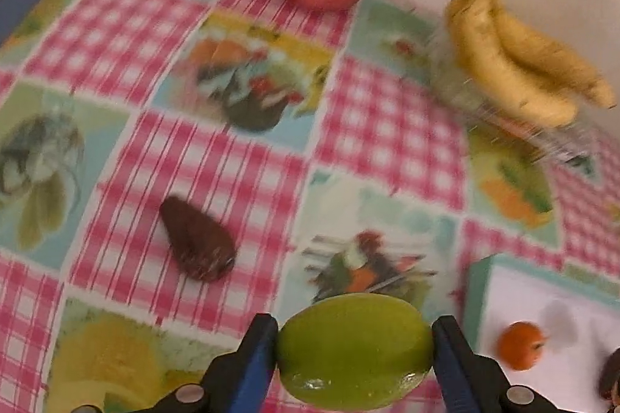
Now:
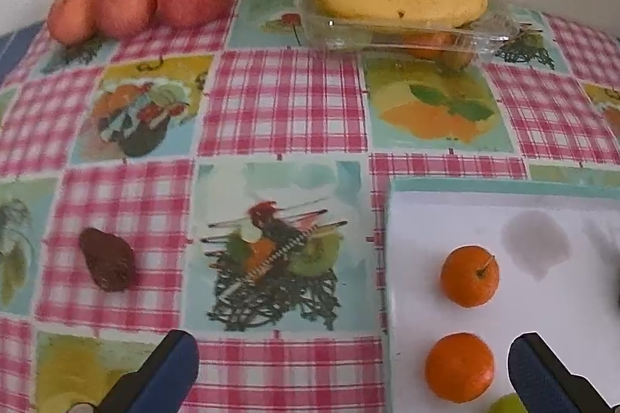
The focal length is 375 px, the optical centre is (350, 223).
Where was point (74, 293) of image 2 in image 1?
[134, 264]
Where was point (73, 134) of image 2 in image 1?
[161, 70]
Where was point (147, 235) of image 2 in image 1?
[242, 226]
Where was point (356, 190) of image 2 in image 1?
[449, 246]
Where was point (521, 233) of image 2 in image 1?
[551, 317]
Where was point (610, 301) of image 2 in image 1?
[593, 385]
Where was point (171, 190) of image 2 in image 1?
[278, 185]
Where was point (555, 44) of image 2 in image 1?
[596, 157]
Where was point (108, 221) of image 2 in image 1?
[195, 192]
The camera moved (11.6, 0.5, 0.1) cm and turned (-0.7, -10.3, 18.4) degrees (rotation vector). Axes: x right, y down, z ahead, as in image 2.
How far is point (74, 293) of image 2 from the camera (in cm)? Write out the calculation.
Same point in image 1: (134, 264)
Lens distortion: too large to triangulate
Estimated depth ≈ 20.4 cm
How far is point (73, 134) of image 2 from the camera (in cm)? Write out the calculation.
Same point in image 1: (161, 70)
Lens distortion: too large to triangulate
Estimated depth ≈ 25.0 cm
